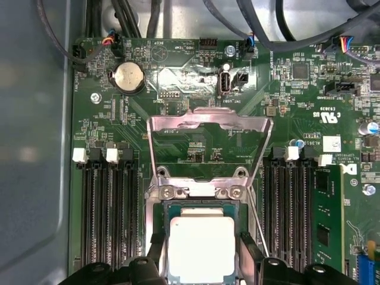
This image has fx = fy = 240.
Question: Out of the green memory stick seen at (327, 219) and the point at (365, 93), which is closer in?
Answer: green memory stick seen at (327, 219)

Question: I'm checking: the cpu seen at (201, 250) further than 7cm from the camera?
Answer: yes

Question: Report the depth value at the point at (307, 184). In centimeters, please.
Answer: 16.1

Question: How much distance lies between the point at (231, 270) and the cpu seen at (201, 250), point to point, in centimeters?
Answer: 2.6

